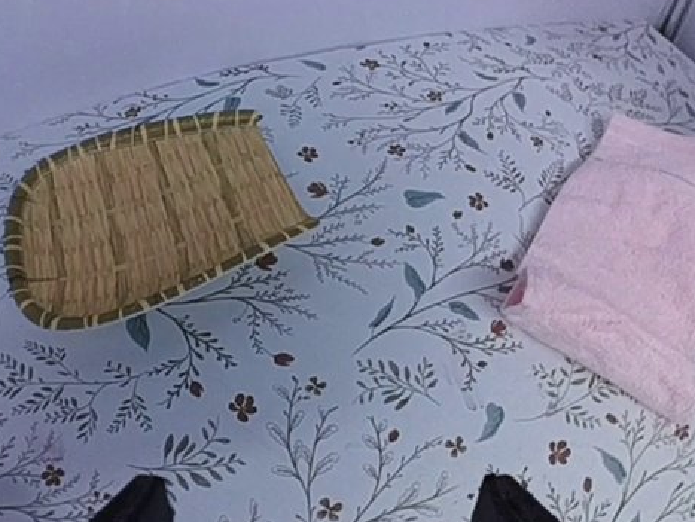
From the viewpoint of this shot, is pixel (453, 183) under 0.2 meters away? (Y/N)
N
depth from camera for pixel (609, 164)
0.40 meters
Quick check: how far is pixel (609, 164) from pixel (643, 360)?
0.20 meters
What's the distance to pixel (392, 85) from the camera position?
0.47 meters
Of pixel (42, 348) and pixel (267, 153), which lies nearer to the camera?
Pixel (42, 348)
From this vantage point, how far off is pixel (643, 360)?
0.28 meters
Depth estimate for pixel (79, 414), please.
0.28 meters
